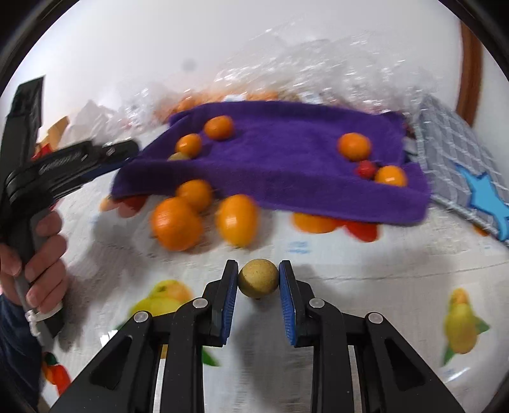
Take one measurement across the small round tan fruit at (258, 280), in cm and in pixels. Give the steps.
Real size ~ 2.5 cm
Endpoints: (258, 258), (258, 299)
Size in pixels = 299 - 258 = 41 px
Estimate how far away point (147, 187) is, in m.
0.20
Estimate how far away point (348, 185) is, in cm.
14.2
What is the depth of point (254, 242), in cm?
15.4
